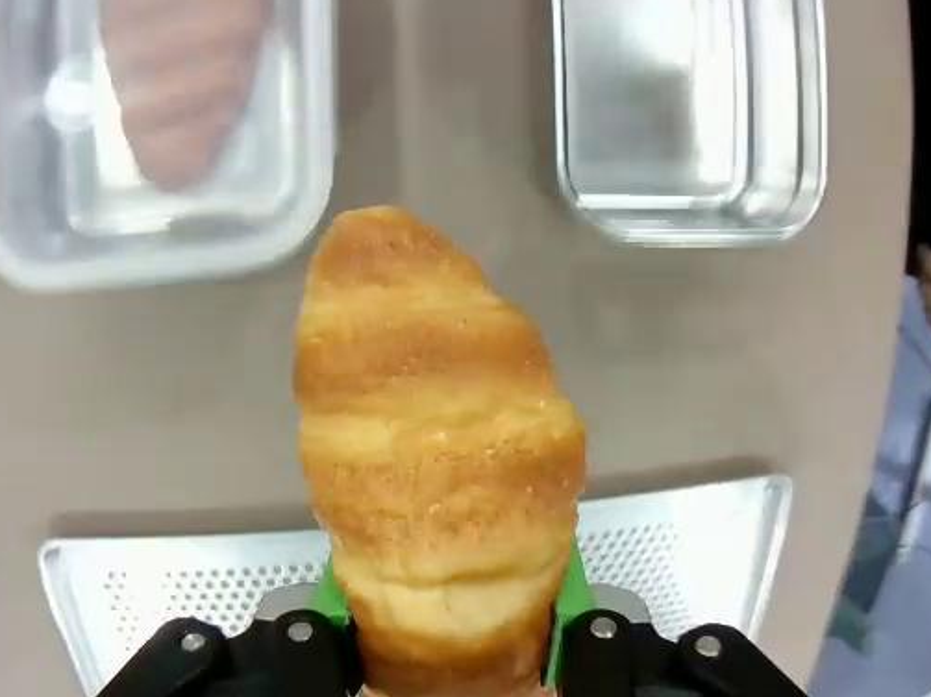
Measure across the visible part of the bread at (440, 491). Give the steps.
Real size ≈ 4.7 cm
Edges: (311, 500), (584, 483)
Apparent size = √((584 − 311)² + (500 − 483)²) = 274 px
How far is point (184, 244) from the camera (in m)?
0.214
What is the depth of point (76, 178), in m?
0.248
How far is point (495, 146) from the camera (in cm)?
28.1
